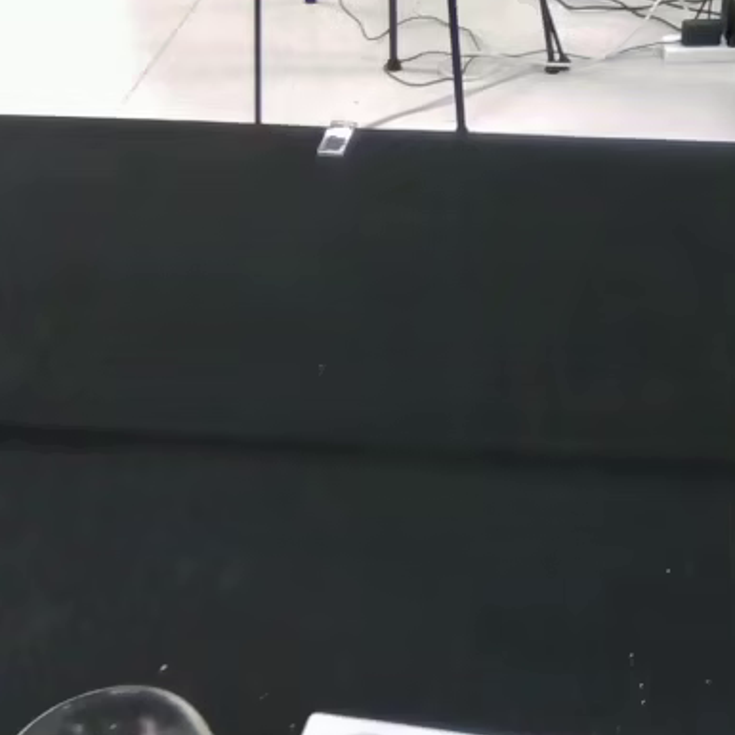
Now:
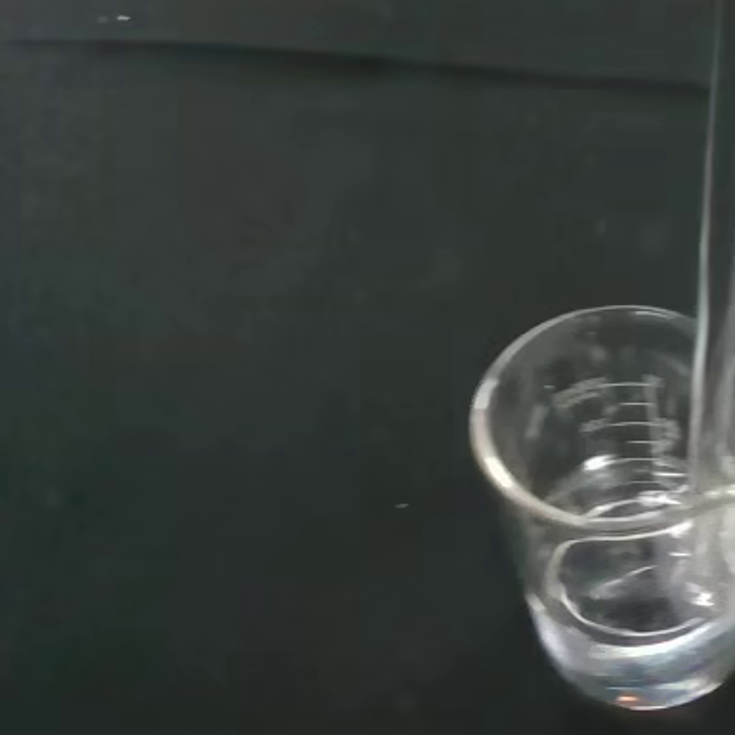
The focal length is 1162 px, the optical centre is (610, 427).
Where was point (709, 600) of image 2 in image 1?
out of view
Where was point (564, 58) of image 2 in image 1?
[148, 416]
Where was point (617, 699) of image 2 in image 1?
out of view
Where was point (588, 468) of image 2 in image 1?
out of view
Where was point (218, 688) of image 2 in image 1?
out of view
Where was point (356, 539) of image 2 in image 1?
out of view
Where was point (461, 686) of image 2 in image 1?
out of view
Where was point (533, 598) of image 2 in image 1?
out of view
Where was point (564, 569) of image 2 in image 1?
out of view
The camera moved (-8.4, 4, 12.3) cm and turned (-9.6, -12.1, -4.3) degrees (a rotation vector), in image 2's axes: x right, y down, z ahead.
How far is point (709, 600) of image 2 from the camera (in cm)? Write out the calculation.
Match in image 1: out of view, so can't triangulate
Depth ~ 30.0 cm
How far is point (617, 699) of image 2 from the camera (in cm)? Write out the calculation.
Match in image 1: out of view, so can't triangulate
Depth ~ 32.7 cm
